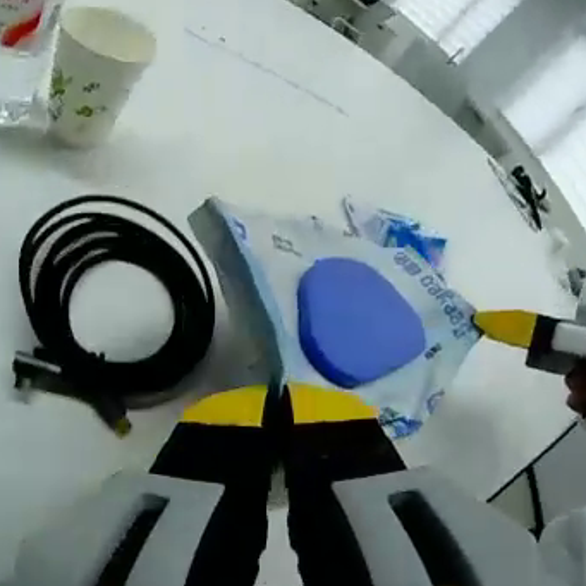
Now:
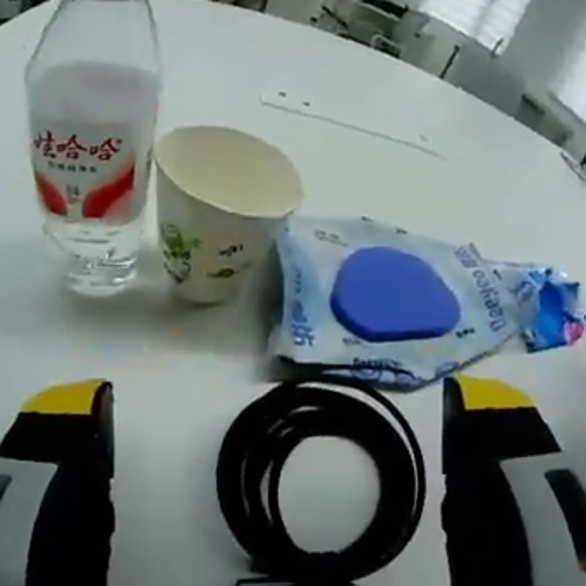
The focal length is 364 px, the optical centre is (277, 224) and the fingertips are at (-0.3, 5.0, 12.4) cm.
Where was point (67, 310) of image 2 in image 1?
out of view
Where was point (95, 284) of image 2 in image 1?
out of view
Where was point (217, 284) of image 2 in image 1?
[80, 123]
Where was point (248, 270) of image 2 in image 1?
[104, 115]
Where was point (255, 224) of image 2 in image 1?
[112, 65]
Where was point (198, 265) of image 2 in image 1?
[68, 101]
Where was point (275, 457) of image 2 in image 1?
[79, 263]
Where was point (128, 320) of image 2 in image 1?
[12, 146]
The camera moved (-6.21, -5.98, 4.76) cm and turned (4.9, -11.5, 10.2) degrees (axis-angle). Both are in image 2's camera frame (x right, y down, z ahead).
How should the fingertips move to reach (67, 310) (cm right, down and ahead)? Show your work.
Match in image 1: out of view, so can't triangulate
Depth by eye ≈ 17.3 cm
Right of the camera ≈ -11.6 cm
Down from the camera ≈ 4.7 cm
Offset = (right, down, depth) - fingertips = (-11.6, 4.7, 17.3) - (-0.3, 5.0, 12.4) = (-11.3, -0.3, 4.9) cm
Would the fingertips close on that exact spot? no
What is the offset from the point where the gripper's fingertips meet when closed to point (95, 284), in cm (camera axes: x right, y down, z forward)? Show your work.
Match in image 1: out of view, so can't triangulate
Depth by eye ≈ 17.7 cm
Right of the camera ≈ -9.8 cm
Down from the camera ≈ 3.2 cm
Offset = (right, down, depth) - fingertips = (-9.8, 3.2, 17.7) - (-0.3, 5.0, 12.4) = (-9.5, -1.8, 5.3) cm
Would the fingertips close on that exact spot? no
